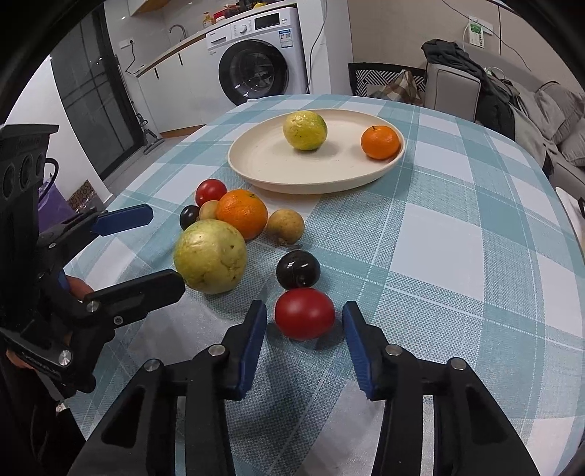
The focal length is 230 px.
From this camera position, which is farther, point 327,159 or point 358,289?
point 327,159

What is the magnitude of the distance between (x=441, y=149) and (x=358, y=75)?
54.71 inches

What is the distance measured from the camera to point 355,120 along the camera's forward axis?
0.26 m

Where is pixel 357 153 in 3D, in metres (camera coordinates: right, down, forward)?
(0.060, -0.113, 0.229)

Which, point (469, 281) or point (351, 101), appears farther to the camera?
point (351, 101)

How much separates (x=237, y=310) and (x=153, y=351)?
75 millimetres

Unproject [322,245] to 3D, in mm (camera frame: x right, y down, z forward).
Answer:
(14, -6, 164)

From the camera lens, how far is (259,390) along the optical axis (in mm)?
108

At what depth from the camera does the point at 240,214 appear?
0.482ft

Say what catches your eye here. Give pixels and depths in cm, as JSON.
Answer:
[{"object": "teal-and-white checked tablecloth", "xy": [457, 256], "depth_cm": 14.1}, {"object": "small dark round plum", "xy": [298, 270], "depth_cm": 12.8}, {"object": "round red tomato", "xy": [304, 318], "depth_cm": 10.6}]

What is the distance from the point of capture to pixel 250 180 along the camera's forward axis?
18.3cm

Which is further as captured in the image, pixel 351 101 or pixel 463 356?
pixel 351 101

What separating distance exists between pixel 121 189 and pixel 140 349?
6.351 feet

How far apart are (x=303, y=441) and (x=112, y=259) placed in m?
0.26

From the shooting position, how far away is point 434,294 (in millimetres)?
128

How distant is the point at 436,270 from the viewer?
13.8 centimetres

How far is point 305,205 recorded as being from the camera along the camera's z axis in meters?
0.19

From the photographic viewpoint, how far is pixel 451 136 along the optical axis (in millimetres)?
260
